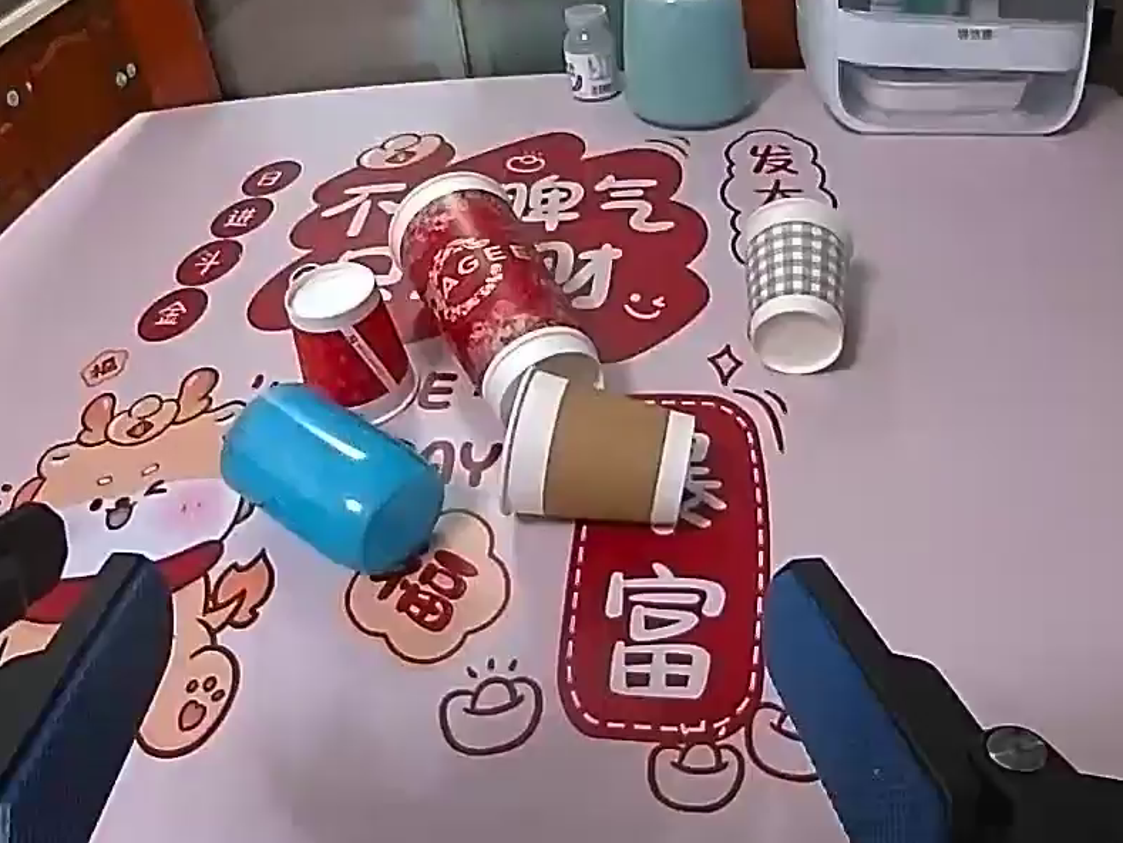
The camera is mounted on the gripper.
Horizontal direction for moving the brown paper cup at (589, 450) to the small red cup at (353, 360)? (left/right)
left
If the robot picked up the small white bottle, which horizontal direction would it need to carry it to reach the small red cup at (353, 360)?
left
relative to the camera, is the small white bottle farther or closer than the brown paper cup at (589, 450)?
farther
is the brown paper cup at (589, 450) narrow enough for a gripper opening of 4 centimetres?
no
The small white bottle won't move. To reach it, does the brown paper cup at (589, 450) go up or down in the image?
up
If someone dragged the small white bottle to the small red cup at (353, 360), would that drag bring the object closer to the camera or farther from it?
closer
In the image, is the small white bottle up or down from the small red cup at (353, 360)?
up
